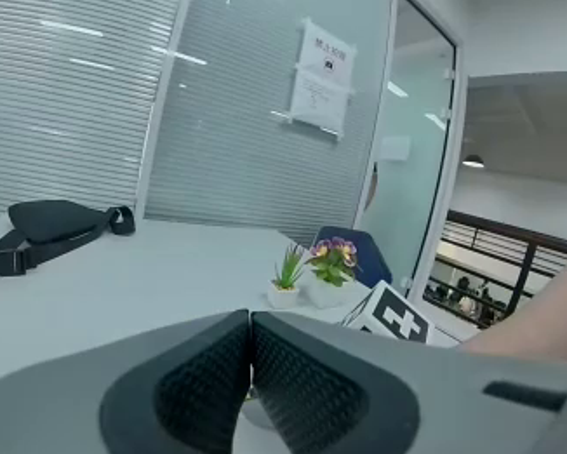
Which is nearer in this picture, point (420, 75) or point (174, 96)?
point (174, 96)

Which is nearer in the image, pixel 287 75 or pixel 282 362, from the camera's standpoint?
pixel 282 362

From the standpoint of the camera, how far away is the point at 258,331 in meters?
0.105

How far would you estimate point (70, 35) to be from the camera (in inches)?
20.63

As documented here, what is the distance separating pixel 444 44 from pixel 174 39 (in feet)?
6.484

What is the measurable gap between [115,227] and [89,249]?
14.4 centimetres

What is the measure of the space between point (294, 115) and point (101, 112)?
0.741 m

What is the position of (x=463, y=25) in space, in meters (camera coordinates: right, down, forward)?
(1.524, -1.534, 1.570)

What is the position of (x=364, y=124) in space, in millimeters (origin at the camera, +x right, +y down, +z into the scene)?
(420, -506, 1253)

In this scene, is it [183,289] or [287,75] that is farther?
[287,75]

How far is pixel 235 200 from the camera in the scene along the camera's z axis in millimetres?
1017

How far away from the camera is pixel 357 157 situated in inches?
50.73

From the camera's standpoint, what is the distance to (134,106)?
2.350 ft

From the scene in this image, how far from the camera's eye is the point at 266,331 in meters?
0.101

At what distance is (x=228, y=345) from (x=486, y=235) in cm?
447.9

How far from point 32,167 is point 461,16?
9.435ft

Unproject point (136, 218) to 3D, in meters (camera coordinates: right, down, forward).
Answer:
(-0.503, -0.020, 0.817)

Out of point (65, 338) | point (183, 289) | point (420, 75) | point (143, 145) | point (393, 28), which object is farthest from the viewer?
point (420, 75)

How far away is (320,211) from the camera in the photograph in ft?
4.140

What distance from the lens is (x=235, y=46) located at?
0.824 m

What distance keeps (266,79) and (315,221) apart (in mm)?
680

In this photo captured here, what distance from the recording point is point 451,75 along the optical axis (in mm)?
1693

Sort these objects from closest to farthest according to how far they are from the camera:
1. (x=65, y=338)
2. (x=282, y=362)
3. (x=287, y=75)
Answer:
(x=282, y=362), (x=65, y=338), (x=287, y=75)
